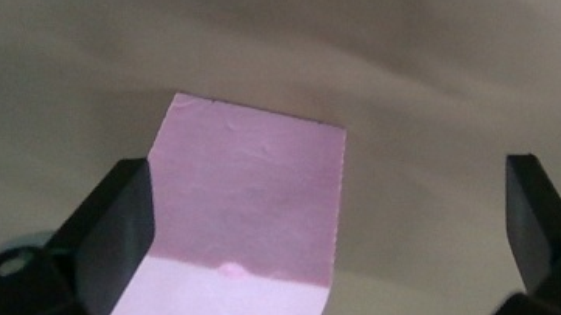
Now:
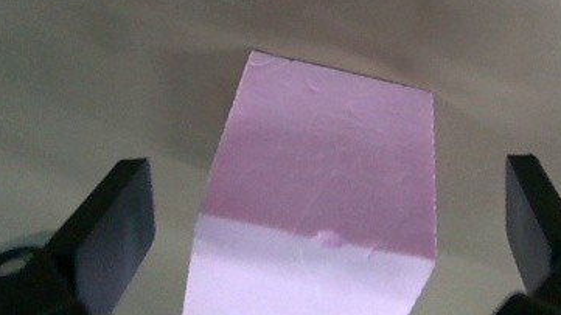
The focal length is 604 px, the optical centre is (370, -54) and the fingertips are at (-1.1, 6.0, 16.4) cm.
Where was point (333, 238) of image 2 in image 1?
[236, 269]
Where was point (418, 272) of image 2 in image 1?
[316, 299]
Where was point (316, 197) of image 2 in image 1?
[223, 231]
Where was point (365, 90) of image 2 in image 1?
[282, 128]
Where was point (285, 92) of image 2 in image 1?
[204, 131]
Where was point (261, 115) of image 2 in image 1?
[179, 154]
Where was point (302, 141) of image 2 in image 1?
[215, 179]
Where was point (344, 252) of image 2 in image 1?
[246, 282]
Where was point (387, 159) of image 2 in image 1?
[295, 193]
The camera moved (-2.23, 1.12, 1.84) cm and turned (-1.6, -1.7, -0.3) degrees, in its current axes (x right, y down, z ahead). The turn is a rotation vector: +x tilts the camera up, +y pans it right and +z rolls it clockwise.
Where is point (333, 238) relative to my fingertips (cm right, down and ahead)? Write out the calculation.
In image 1: (236, 269)
Lens distortion: small
Corrected for the turn = (236, 269) rotated by (1.6, 1.7, 0.3) degrees = (255, 245)
Shift in x = 255 - 333 = -78 px
Pixels from centre = 255 - 370 = -115 px
Depth = (focal length * move right - pixels from centre * move ahead) / shift = (604 * (-2.23) - (-115) * 1.84) / (-78) = (-1346.92 - (-211.6)) / (-78) = -1135.32 / (-78) = 14.6 cm
Right of the camera = (x - centre x) * depth / focal length = (333 - 370) * 14.6 / 604 = -0.9 cm
Down from the camera = (y - centre y) * depth / focal length = (238 - (-54)) * 14.6 / 604 = 7.1 cm
From the fingertips = (right, down, depth) - fingertips = (-0.9, 7.1, 14.6) - (-1.1, 6.0, 16.4) = (0.2, 1.1, -1.8) cm
Is that point where the fingertips would close? yes
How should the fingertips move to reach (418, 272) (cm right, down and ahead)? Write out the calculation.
In image 1: (316, 299)
Lens distortion: small
Corrected for the turn = (316, 299) rotated by (1.6, 1.7, 0.3) degrees = (333, 276)
Shift in x = 333 - 418 = -85 px
Pixels from centre = 333 - 370 = -37 px
Depth = (focal length * move right - pixels from centre * move ahead) / shift = (604 * (-2.23) - (-37) * 1.84) / (-85) = (-1346.92 - (-68.08)) / (-85) = -1278.84 / (-85) = 15.0 cm
Right of the camera = (x - centre x) * depth / focal length = (418 - 370) * 15.0 / 604 = 1.2 cm
Down from the camera = (y - centre y) * depth / focal length = (272 - (-54)) * 15.0 / 604 = 8.1 cm
From the fingertips = (right, down, depth) - fingertips = (1.2, 8.1, 15.0) - (-1.1, 6.0, 16.4) = (2.3, 2.1, -1.4) cm
Is that point where the fingertips would close? no
